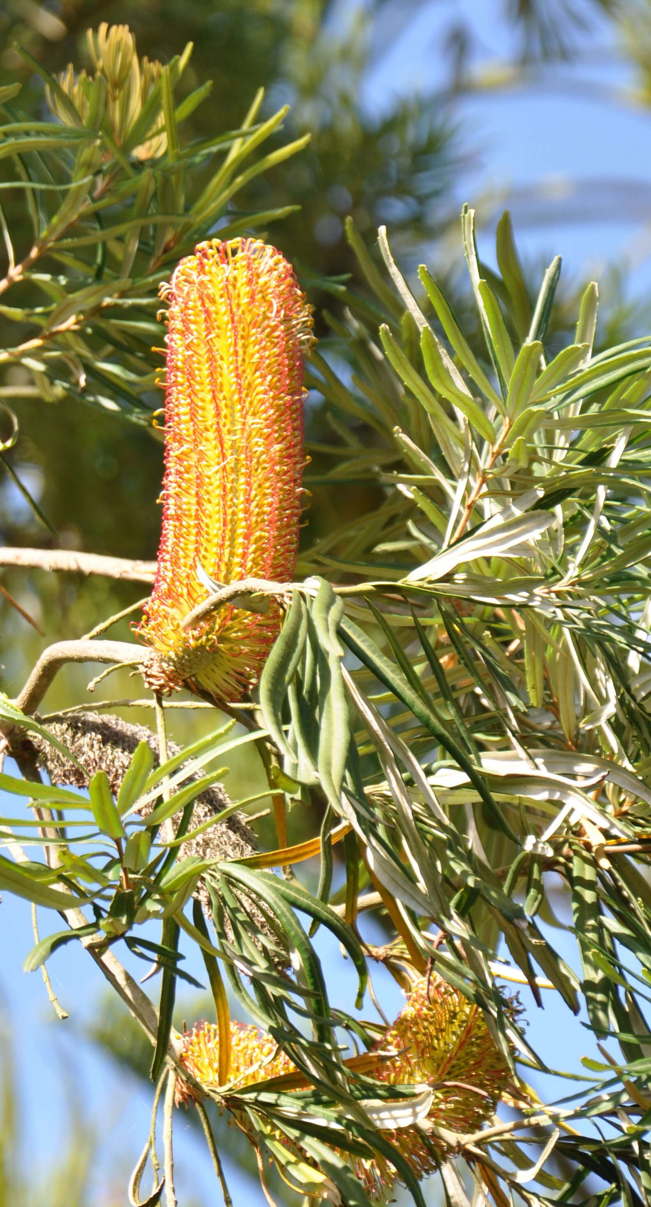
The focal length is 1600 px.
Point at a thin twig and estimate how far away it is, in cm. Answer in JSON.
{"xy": [71, 655], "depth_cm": 66.5}
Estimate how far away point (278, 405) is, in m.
0.641
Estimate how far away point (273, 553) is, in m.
0.628
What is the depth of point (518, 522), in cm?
62.7
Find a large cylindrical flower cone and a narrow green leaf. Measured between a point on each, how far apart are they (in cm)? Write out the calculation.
Large cylindrical flower cone: at (227, 460), depth ≈ 62.8 cm
Narrow green leaf: at (282, 670), depth ≈ 56.1 cm
Offset across the image ≈ 8.3 cm
Depth offset = 62.8 - 56.1 = 6.7 cm
Total distance = sqrt(offset across the image^2 + depth offset^2) = sqrt(8.3^2 + 6.7^2) = 10.7 cm
